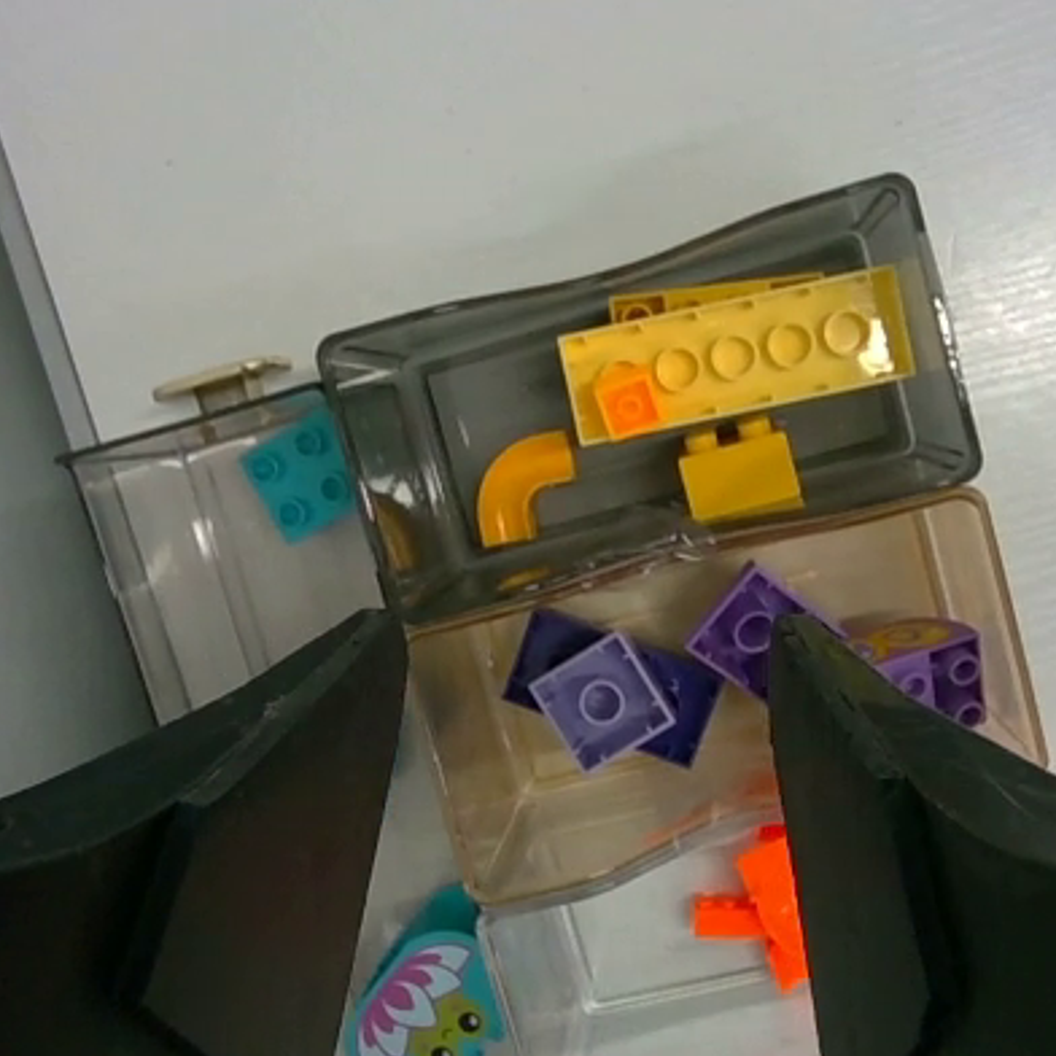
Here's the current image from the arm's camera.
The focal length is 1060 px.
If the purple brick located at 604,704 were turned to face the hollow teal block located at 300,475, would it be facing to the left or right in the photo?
Left.

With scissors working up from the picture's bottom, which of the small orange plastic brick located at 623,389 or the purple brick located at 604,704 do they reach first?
The purple brick.

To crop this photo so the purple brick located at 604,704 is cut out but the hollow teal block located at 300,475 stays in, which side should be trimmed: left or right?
Right.

